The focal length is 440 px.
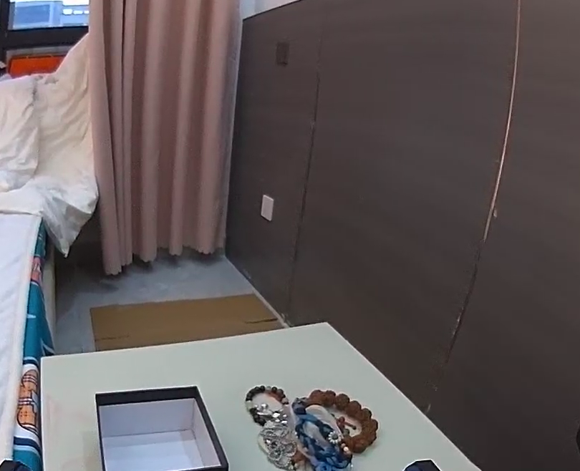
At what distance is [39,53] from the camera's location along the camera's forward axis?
2.26 meters

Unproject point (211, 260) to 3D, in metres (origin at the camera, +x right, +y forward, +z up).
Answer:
(-0.386, 2.156, -0.120)

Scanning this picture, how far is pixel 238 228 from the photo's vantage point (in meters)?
2.04

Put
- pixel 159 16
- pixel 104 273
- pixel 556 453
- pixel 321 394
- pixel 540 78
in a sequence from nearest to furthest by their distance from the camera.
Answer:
pixel 321 394 < pixel 556 453 < pixel 540 78 < pixel 159 16 < pixel 104 273

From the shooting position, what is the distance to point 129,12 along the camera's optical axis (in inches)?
60.65

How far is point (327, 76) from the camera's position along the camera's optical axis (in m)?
1.36

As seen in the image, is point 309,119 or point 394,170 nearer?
point 394,170

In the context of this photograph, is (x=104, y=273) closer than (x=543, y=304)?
No

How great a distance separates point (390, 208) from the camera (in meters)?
1.12

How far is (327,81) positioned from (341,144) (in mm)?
226

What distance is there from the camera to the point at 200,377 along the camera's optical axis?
0.52 metres

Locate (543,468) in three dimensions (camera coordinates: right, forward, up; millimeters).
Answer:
(508, 657, -398)

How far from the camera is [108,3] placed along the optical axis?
1.47 meters

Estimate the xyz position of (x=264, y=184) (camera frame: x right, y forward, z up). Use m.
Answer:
(-0.098, 1.782, 0.208)

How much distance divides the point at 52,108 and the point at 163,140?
1.763 ft

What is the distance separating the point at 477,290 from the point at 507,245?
0.393ft

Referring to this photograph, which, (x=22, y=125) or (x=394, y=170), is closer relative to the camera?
(x=394, y=170)

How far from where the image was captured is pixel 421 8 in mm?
968

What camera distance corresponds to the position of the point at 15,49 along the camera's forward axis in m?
2.23

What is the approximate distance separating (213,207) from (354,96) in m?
0.98

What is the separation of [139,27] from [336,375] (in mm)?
1627

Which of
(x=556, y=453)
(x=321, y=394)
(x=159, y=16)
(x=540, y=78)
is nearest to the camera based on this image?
(x=321, y=394)

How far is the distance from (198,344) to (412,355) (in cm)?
62.8
